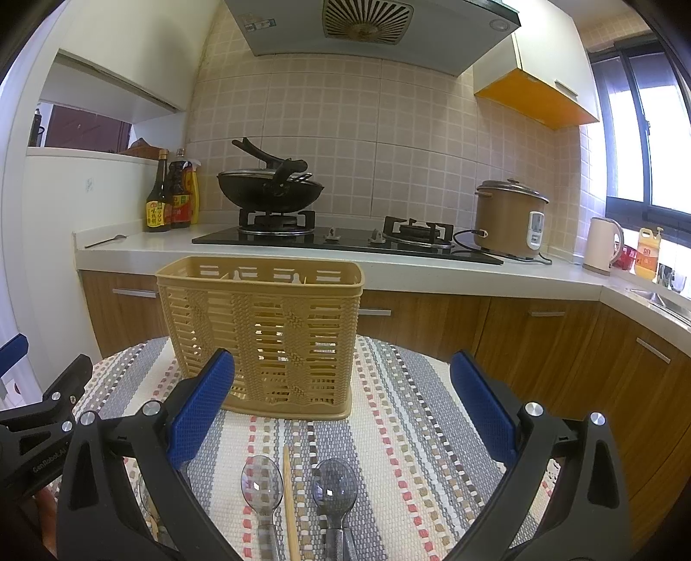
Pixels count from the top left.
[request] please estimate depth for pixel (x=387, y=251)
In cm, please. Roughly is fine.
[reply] ~55 centimetres.
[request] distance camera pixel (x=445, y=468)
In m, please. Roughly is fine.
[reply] ~0.18 metres.
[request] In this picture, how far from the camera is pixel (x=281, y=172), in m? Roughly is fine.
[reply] ~0.50 metres.
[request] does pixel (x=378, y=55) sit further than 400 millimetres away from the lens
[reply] Yes.
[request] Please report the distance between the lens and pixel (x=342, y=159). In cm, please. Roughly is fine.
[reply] ~95 centimetres.
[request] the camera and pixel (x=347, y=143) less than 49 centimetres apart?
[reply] No.
